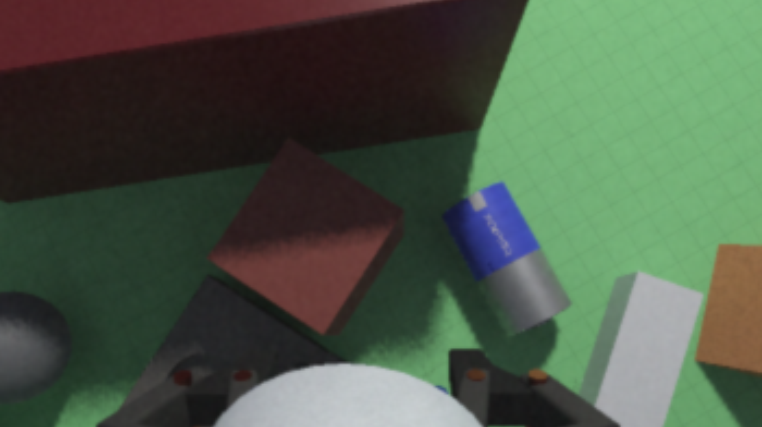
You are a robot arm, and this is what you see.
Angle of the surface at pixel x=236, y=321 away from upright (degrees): 90 degrees
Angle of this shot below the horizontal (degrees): 78 degrees
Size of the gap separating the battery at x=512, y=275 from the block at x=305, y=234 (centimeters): 1.4 cm
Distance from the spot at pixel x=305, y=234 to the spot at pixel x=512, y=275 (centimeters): 7.2 cm
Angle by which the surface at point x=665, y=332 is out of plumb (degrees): 90 degrees
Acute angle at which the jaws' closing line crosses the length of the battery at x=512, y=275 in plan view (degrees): 63 degrees
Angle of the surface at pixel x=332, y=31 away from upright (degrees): 1 degree
